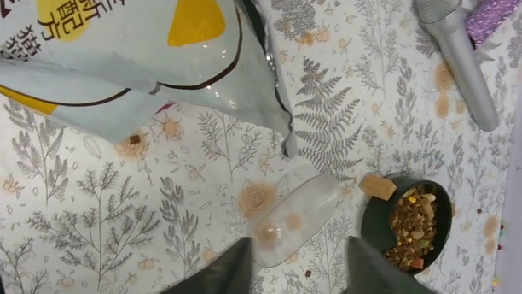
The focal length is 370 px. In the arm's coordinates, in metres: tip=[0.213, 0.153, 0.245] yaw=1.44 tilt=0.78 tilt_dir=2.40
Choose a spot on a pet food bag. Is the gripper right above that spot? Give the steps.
Pet food bag: at (95, 54)
Where the gripper would land: (176, 160)
Gap right in the picture ≈ -0.063 m
Gap up in the picture ≈ 0.071 m
Picture right, in the arm's axes = (cos(yaw), sin(yaw)) = (cos(1.44), sin(1.44)) = (0.130, 0.991)
Picture up, in the arm's axes = (-sin(yaw), cos(yaw)) = (-0.991, 0.130)
Move = gap right × picture right + gap up × picture up = -0.063 × (0.130, 0.991) + 0.071 × (-0.991, 0.130) = (-0.079, -0.053) m
New position = tip + move = (0.213, 0.153) + (-0.079, -0.053) = (0.134, 0.100) m
Distance to move = √((-0.079)² + (-0.053)²) = 0.095 m
Lined up (within 0.02 m)? 0.095 ≥ 0.02, so no
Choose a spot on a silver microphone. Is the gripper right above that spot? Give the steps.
Silver microphone: at (442, 15)
Where the gripper would land: (176, 160)
Gap right in the picture ≈ 0.307 m
Gap up in the picture ≈ 0.149 m
Picture right, in the arm's axes = (cos(yaw), sin(yaw)) = (cos(1.44), sin(1.44)) = (0.130, 0.991)
Picture up, in the arm's axes = (-sin(yaw), cos(yaw)) = (-0.991, 0.130)
Move = gap right × picture right + gap up × picture up = 0.307 × (0.130, 0.991) + 0.149 × (-0.991, 0.130) = (-0.108, 0.324) m
New position = tip + move = (0.213, 0.153) + (-0.108, 0.324) = (0.105, 0.477) m
Distance to move = √((-0.108)² + 0.324²) = 0.342 m
Lined up (within 0.02 m)? 0.342 ≥ 0.02, so no
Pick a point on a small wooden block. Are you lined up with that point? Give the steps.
Small wooden block: at (376, 186)
Where the gripper would land: (176, 160)
Gap right in the picture ≈ 0.225 m
Gap up in the picture ≈ -0.048 m
Picture right, in the arm's axes = (cos(yaw), sin(yaw)) = (cos(1.44), sin(1.44)) = (0.130, 0.991)
Picture up, in the arm's axes = (-sin(yaw), cos(yaw)) = (-0.991, 0.130)
Move = gap right × picture right + gap up × picture up = 0.225 × (0.130, 0.991) + (-0.048) × (-0.991, 0.130) = (0.077, 0.217) m
New position = tip + move = (0.213, 0.153) + (0.077, 0.217) = (0.290, 0.370) m
Distance to move = √(0.077² + 0.217²) = 0.230 m
Lined up (within 0.02 m)? 0.230 ≥ 0.02, so no
